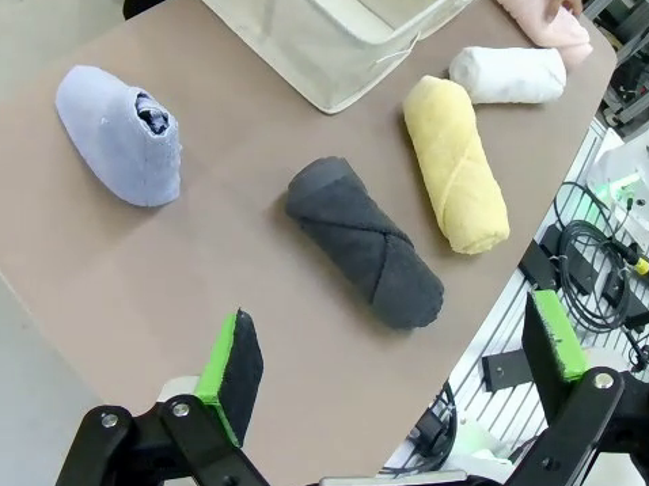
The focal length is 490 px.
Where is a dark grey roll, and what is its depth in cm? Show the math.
Position in the image: (330, 204)
Edges: (301, 170), (434, 319)
Size in pixels = sqrt((434 - 301)**2 + (319 - 170)**2) = 200 px
True size ~ 21.0 cm
Distance = focal length * true size / size in pixels = 490 * 21.0 / 200 = 51.5 cm
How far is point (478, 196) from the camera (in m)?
0.570
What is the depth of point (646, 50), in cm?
250.2
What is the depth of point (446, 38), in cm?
78.8
